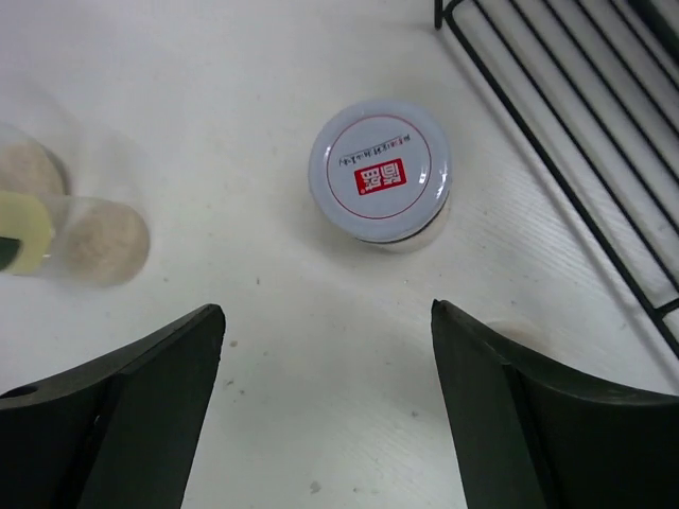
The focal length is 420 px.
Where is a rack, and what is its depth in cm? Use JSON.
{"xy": [580, 71], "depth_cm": 24.9}
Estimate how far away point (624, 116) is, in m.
0.242
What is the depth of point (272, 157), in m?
0.291
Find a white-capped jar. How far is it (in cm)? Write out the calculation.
Location: (380, 156)
Endpoints: (376, 244), (383, 100)
Span in the image = √((383 - 376)² + (244 - 100)²) = 144 px
True span ≈ 6.2 cm
Distance = focal length × true span / span in the image = 420 × 6.2 / 144 = 18.1 cm
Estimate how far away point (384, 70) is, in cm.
27.6
